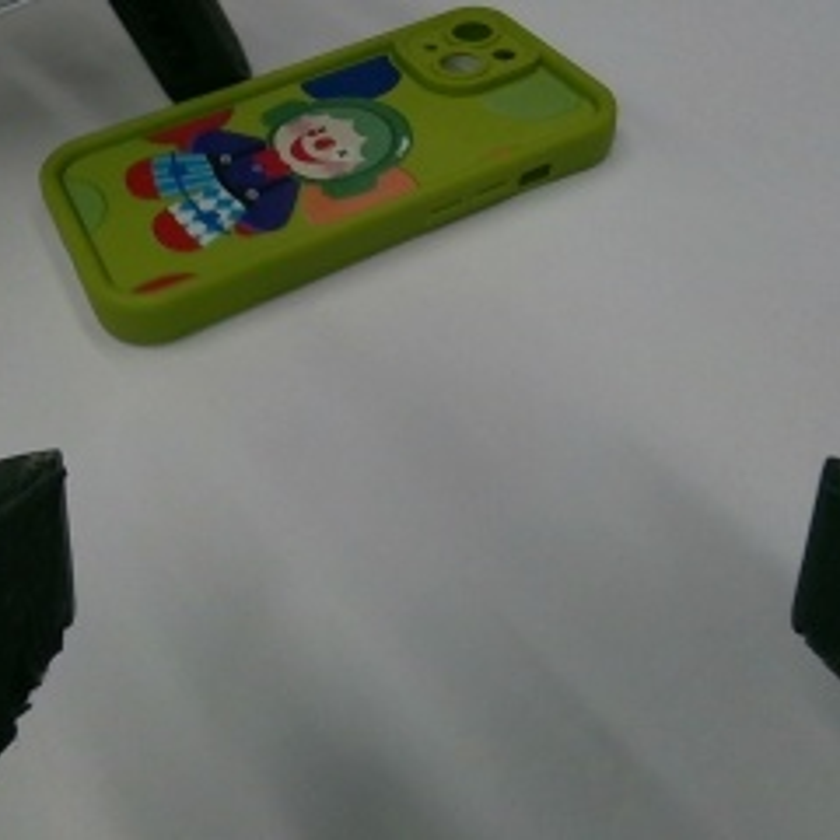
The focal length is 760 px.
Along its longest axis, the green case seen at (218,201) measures fifteen centimetres.
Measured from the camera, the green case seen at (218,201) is twenty centimetres away.
